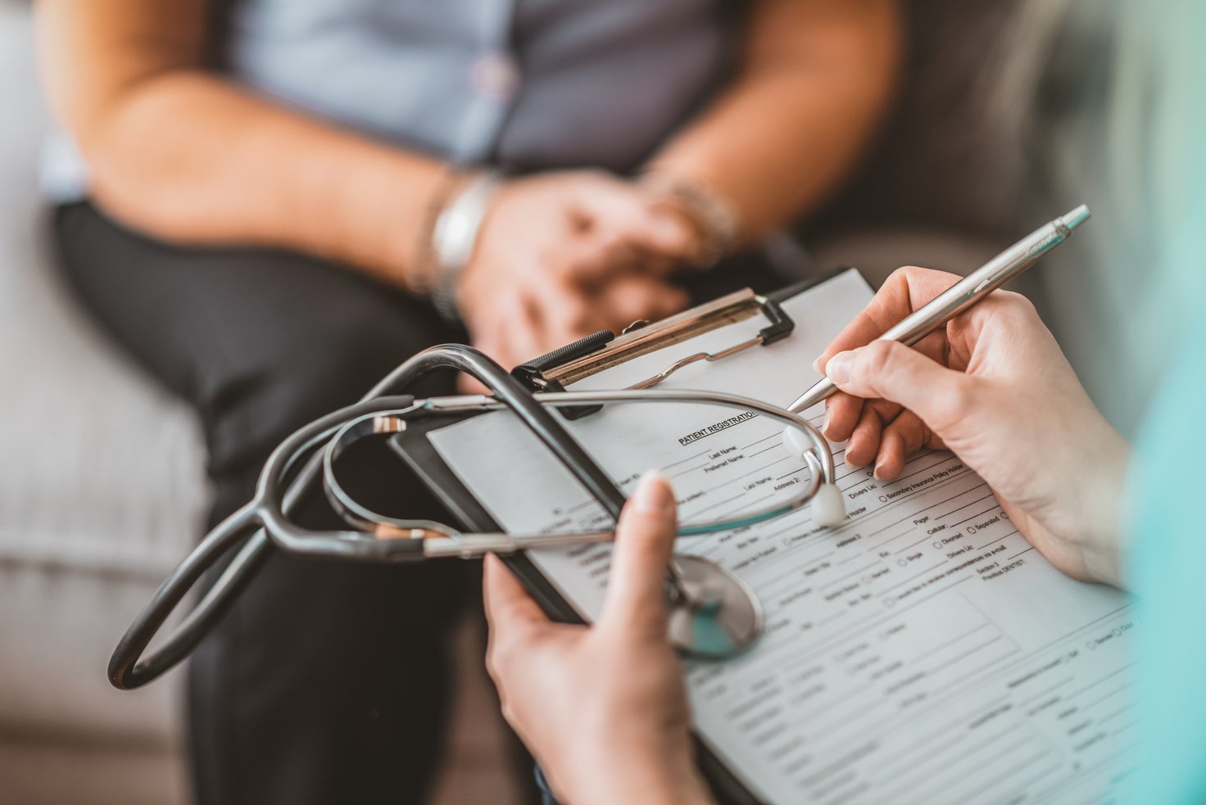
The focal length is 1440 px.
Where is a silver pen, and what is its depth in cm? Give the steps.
Position in the image: (966, 293)
Edge pixels: (787, 409), (1087, 211)
Size in pixels = √((1087 − 787)² + (409 − 211)²) = 359 px
Real size ≈ 14.9 cm
Depth = focal length × real size / size in pixels = 1440 × 14.9 / 359 = 59.8 cm
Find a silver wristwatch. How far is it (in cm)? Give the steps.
Position in the image: (460, 237)
Edge pixels: (437, 309), (482, 171)
Size in pixels = √((482 − 437)² + (309 − 171)²) = 145 px
Real size ≈ 9.1 cm
Depth = focal length × real size / size in pixels = 1440 × 9.1 / 145 = 90.4 cm
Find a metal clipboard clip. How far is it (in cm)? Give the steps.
Position in the image: (654, 341)
Edge pixels: (519, 380), (782, 309)
Size in pixels = √((782 − 519)² + (380 − 309)²) = 272 px
Real size ≈ 11.6 cm
Depth = focal length × real size / size in pixels = 1440 × 11.6 / 272 = 61.4 cm
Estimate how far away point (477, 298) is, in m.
0.888
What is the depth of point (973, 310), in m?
0.607
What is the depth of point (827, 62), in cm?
100.0
